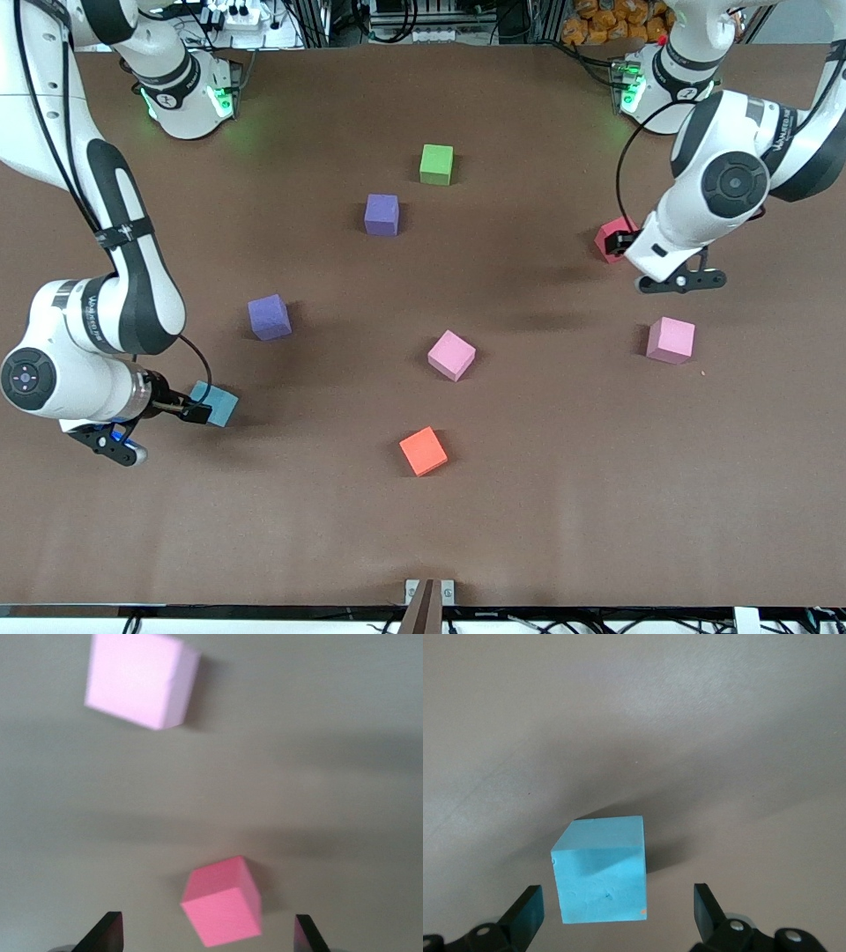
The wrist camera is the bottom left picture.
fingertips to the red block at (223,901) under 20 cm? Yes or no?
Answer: yes
